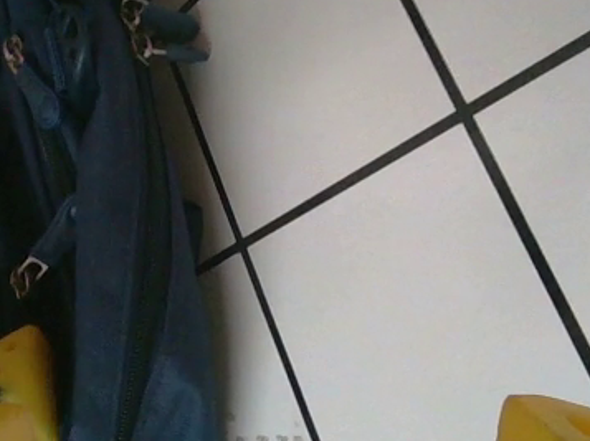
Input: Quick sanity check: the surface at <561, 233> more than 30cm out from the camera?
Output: no
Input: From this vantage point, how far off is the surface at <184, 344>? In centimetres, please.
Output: 22.8cm
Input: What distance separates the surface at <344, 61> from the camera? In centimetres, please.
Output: 22.3cm
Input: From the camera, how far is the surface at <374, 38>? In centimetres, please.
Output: 21.6cm
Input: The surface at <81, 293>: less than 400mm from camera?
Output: yes
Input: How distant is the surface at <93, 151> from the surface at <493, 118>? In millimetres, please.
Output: 125mm
